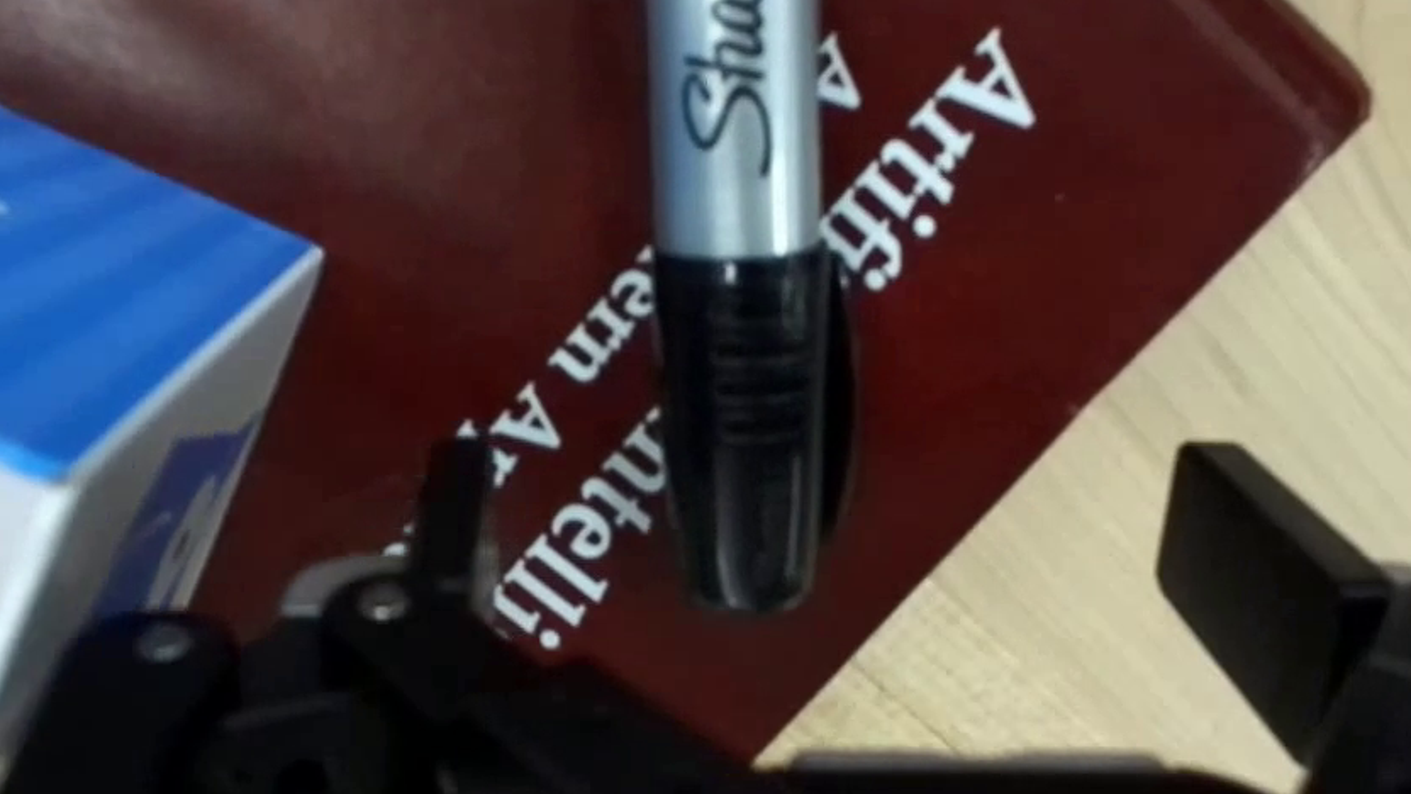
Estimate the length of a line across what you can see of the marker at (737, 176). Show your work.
Actual size ≈ 2.0 cm
Endpoints: (655, 178), (820, 174)
Apparent size = √((820 − 655)² + (178 − 174)²) = 165 px
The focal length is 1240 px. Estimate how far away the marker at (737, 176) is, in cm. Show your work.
Depth = focal length × actual size / apparent size = 1240 × 2.0 / 165 = 15.0 cm
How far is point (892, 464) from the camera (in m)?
0.181
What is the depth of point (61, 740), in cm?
9.5
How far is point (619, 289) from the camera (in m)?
0.174
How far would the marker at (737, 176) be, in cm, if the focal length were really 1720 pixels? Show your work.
Depth = focal length × actual size / apparent size = 1720 × 2.0 / 165 = 20.8 cm
